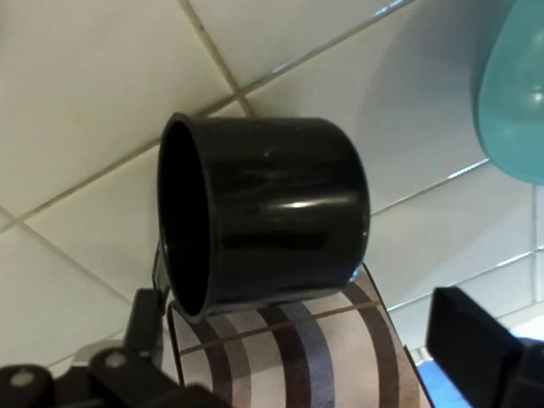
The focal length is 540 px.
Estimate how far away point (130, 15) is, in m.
0.18
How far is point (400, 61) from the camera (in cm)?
21.2
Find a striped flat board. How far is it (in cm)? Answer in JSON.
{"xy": [303, 358], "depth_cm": 27.4}
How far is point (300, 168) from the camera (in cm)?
17.7
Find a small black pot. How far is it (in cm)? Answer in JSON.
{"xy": [273, 210], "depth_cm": 17.3}
